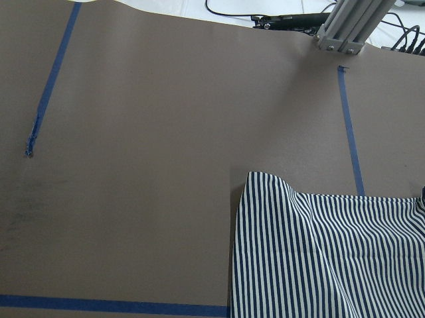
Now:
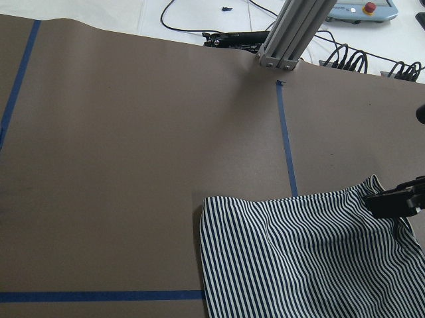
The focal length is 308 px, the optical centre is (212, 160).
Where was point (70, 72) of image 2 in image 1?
[110, 56]
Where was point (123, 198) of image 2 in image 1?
[164, 195]
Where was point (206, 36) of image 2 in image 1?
[255, 19]
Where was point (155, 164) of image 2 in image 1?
[200, 158]
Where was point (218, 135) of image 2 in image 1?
[271, 127]
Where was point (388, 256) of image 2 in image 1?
out of view
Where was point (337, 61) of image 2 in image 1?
[404, 47]
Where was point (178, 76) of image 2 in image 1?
[226, 61]
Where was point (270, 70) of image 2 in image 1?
[330, 54]
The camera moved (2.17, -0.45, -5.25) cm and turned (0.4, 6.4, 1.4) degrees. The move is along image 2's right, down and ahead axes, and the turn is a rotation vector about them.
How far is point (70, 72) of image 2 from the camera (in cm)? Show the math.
Match in image 1: (110, 56)
Lens distortion: small
Corrected for the turn = (110, 56) rotated by (-0.4, -6.4, -1.4) degrees = (68, 57)
Disparity in y = 57 - 72 = -15 px
Pixels from centre = 57 - 160 = -103 px
Depth = (focal length * move down - pixels from centre * move ahead) / disparity = (308 * (-0.45) - (-103) * (-5.25)) / (-15) = (-138.6 - 540.75) / (-15) = -679.35 / (-15) = 45.3 cm
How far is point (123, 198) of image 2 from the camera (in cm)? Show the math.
Match in image 1: (164, 195)
Lens distortion: small
Corrected for the turn = (164, 195) rotated by (-0.4, -6.4, -1.4) degrees = (129, 200)
Disparity in x = 129 - 123 = 6 px, too small to triangulate
Depth ~ 39.1 cm
